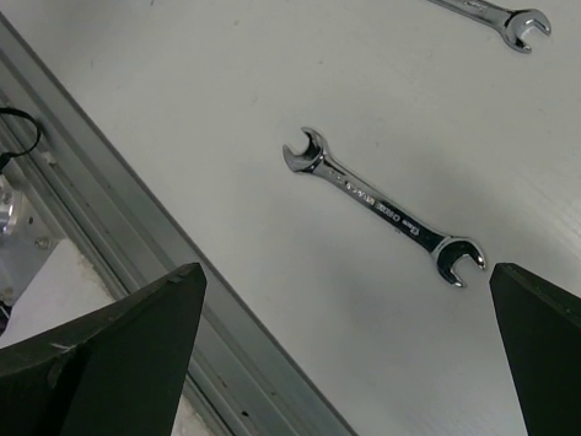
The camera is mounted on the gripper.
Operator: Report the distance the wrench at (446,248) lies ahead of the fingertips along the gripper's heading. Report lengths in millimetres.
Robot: 86 millimetres
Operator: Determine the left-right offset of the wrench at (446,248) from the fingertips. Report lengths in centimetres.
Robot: right 5.8 centimetres
